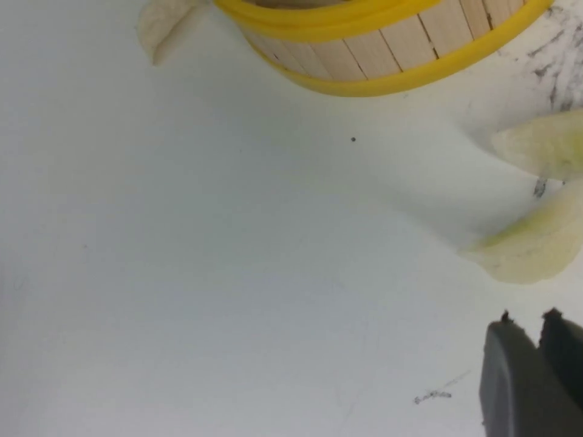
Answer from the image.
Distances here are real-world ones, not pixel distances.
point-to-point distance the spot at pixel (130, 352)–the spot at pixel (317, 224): 139mm
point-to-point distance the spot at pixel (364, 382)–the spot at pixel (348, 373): 9mm
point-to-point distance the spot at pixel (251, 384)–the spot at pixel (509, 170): 166mm
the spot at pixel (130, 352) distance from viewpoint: 332mm
